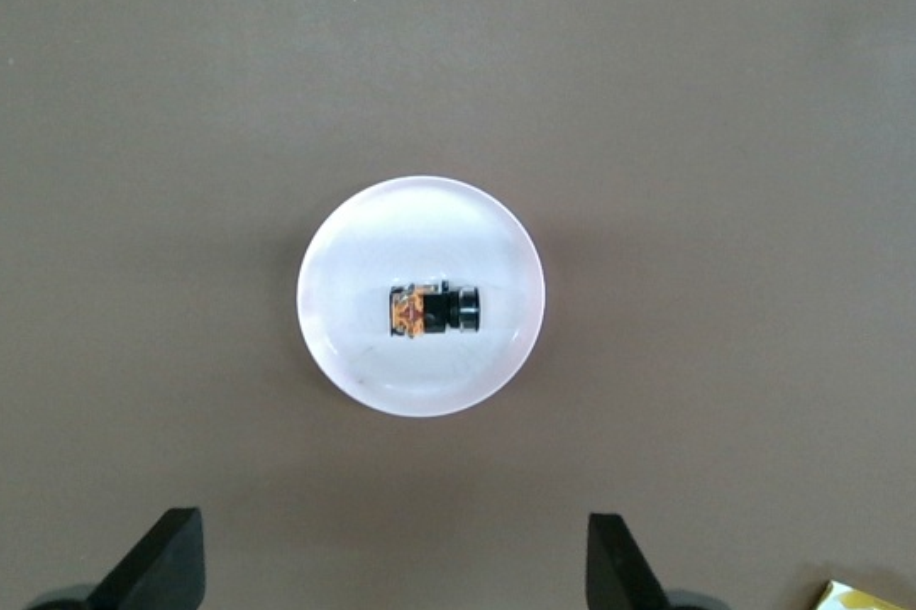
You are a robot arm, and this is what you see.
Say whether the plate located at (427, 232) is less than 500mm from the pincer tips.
Yes.
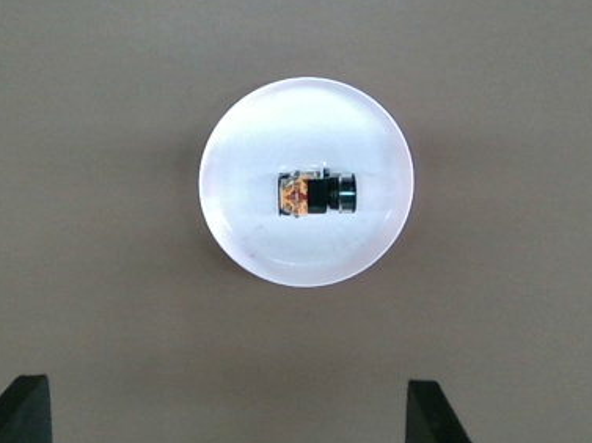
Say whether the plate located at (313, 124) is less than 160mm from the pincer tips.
No.
